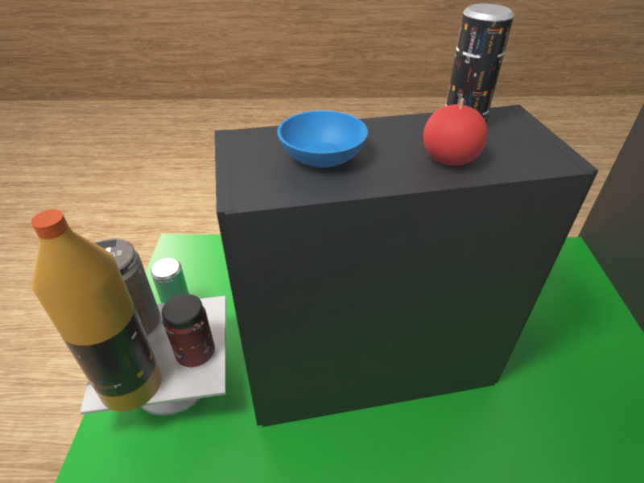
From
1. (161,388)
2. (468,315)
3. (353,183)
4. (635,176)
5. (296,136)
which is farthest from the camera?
(635,176)

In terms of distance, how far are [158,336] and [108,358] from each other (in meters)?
0.176

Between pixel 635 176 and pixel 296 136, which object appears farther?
pixel 635 176

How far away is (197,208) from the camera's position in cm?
250.6

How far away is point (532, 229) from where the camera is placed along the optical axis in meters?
0.530

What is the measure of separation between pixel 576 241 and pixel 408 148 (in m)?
0.726

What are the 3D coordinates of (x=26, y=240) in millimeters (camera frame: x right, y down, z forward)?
(-1504, -6, 2298)

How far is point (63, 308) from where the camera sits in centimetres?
48.7

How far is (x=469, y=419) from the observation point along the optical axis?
72.3cm

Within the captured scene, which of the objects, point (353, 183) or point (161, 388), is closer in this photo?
point (353, 183)

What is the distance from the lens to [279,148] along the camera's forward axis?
52.7 cm

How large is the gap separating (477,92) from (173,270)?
56.0 centimetres

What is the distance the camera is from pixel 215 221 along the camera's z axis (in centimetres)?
241.5

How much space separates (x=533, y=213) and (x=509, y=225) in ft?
0.093

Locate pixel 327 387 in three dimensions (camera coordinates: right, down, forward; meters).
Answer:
(0.008, 0.218, 0.672)

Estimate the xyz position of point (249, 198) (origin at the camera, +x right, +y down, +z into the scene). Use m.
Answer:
(-0.073, -0.043, 0.452)

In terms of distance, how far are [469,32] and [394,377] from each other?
1.583 feet

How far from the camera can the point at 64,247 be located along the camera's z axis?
1.544ft

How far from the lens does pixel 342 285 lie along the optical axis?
53.1 centimetres

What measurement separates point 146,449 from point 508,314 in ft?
1.885

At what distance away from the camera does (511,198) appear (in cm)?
49.0

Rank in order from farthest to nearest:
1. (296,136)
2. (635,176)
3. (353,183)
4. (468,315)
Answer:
(635,176)
(468,315)
(296,136)
(353,183)

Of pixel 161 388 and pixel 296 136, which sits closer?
pixel 296 136
